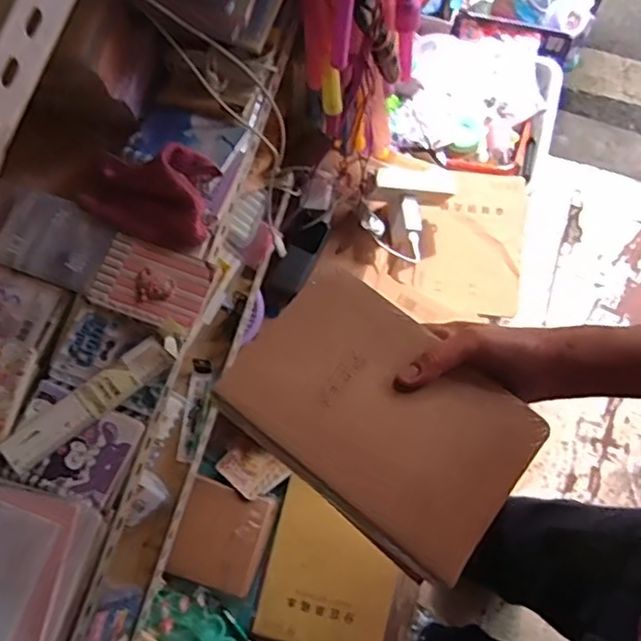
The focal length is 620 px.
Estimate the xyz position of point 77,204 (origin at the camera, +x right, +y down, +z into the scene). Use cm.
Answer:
(-24.2, -11.6, 62.1)

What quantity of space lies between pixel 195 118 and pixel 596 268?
1142 mm

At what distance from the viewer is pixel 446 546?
16.30 inches

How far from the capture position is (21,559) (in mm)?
481

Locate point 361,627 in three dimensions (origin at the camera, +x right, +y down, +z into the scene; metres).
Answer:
(0.061, 0.453, 0.919)

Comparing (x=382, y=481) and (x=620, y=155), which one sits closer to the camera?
(x=382, y=481)

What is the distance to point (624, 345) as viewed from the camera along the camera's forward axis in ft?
1.439

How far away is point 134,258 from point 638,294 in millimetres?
1260

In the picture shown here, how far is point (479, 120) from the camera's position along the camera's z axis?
1.228m

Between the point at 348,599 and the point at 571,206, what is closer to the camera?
the point at 348,599

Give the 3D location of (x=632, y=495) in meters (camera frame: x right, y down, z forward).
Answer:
(0.659, 0.370, 1.314)

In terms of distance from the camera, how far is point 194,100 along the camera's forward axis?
654mm

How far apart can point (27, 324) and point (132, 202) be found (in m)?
0.153

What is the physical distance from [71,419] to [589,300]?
4.103ft

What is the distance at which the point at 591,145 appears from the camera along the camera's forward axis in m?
1.587

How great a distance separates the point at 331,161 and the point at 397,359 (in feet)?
2.112

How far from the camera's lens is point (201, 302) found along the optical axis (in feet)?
1.945

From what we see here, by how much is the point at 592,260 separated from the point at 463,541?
1244 millimetres

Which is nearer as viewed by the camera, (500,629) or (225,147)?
(225,147)

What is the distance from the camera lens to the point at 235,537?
36.80 inches

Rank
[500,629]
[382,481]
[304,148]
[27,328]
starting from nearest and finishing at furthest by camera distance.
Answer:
[382,481] < [27,328] < [304,148] < [500,629]

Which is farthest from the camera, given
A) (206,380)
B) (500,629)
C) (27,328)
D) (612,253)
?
(612,253)

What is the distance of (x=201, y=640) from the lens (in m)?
0.906
